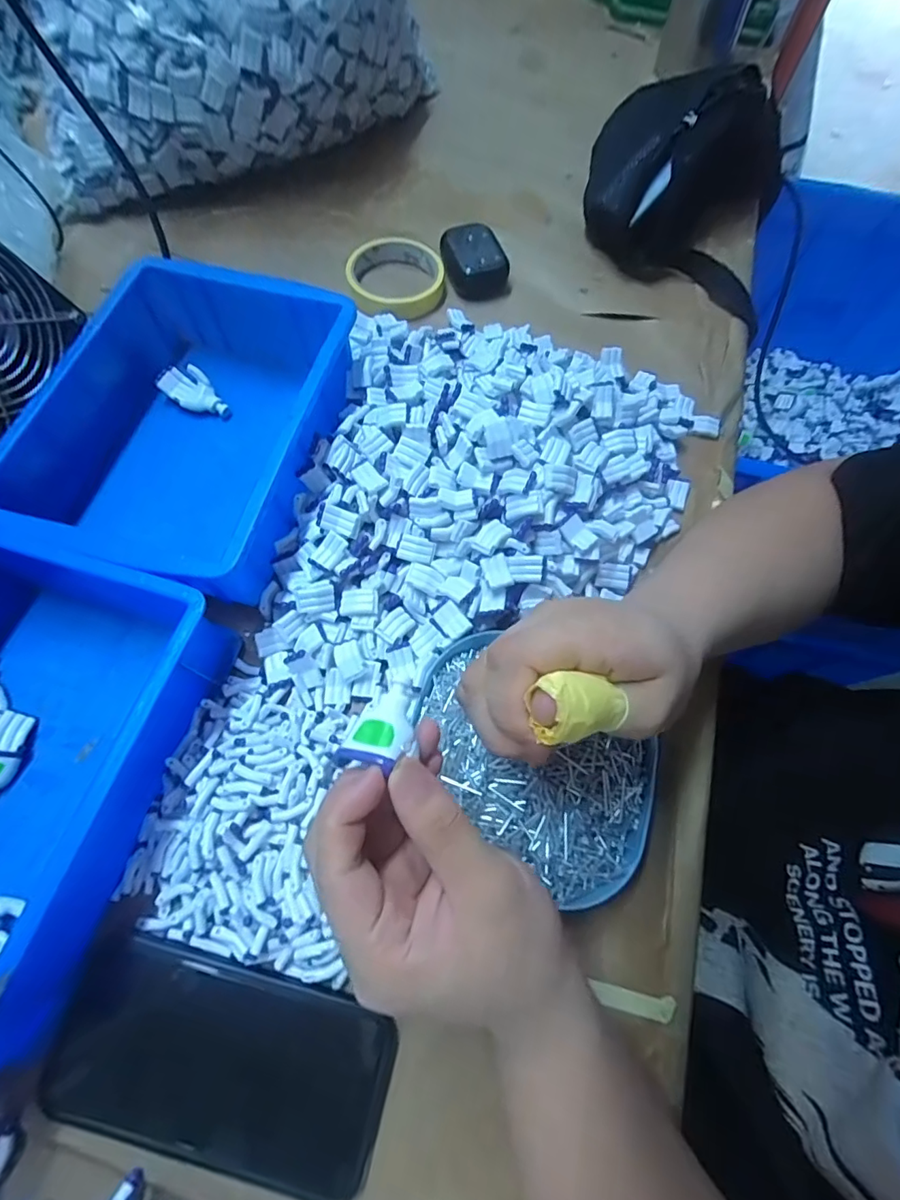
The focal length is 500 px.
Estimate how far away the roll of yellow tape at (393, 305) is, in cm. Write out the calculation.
Edges: (345, 277), (445, 277)
Actual size ≈ 9.4 cm
Apparent size = 445 - 345 = 100 px
Depth = focal length · actual size / apparent size = 500 · 9.4 / 100 = 47.0 cm
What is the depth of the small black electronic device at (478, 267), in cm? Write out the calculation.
Edges: (474, 223), (474, 302)
Actual size ≈ 7.6 cm
Apparent size = 302 - 223 = 79 px
Depth = focal length · actual size / apparent size = 500 · 7.6 / 79 = 48.1 cm
